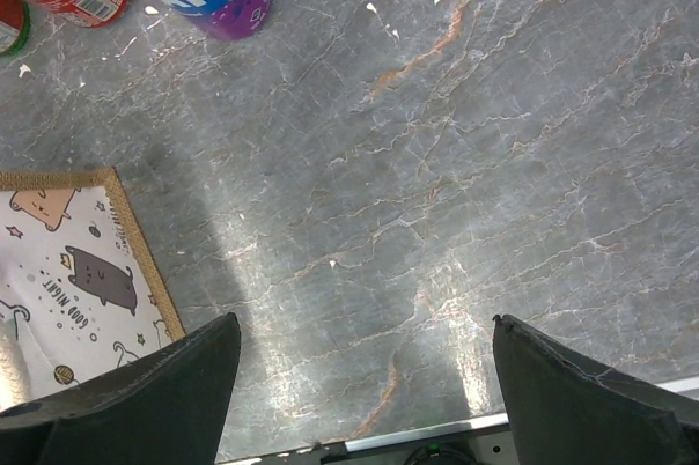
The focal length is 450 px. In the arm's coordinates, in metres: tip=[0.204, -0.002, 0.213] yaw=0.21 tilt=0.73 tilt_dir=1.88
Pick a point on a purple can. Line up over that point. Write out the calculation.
Purple can: at (227, 20)
Where the gripper would land: (388, 257)
Gap right in the image: about -0.103 m
Gap up in the image: about 0.157 m
Image right, in the arm's axes = (cos(yaw), sin(yaw)) = (cos(0.21), sin(0.21)) = (0.978, 0.208)
Image up, in the arm's axes = (-sin(yaw), cos(yaw)) = (-0.208, 0.978)
Move = gap right * image right + gap up * image up = -0.103 * (0.978, 0.208) + 0.157 * (-0.208, 0.978) = (-0.133, 0.132) m
New position = tip + move = (0.204, -0.002) + (-0.133, 0.132) = (0.071, 0.130) m
Length of the move = sqrt((-0.133)^2 + 0.132^2) = 0.187 m
Lined up before moving (within 0.02 m)? 0.187 >= 0.02, so no
